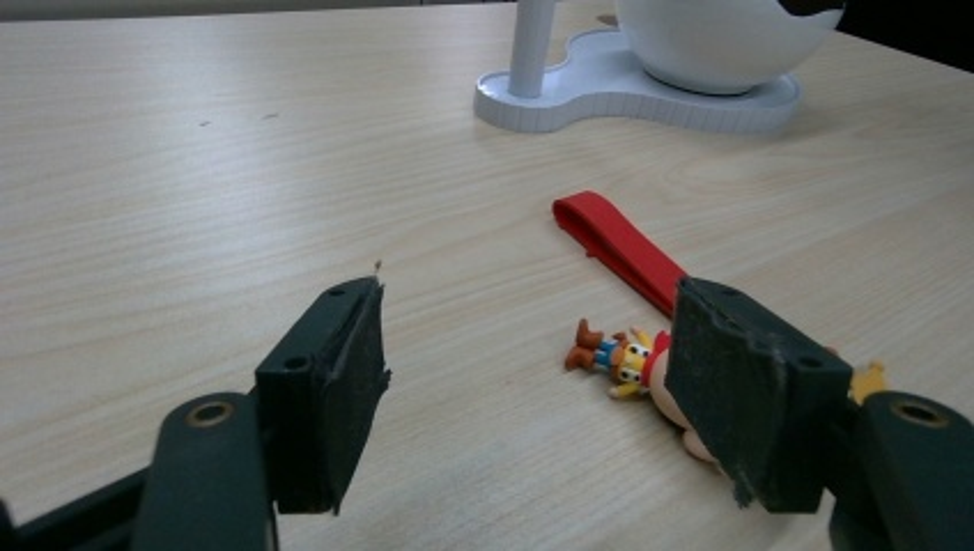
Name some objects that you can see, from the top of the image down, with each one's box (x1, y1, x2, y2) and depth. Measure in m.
1. white plastic stand: [476, 0, 802, 133], 0.321 m
2. white round bowl: [616, 0, 843, 94], 0.282 m
3. red strap: [554, 191, 687, 317], 0.198 m
4. cartoon toy figurine: [565, 319, 717, 461], 0.148 m

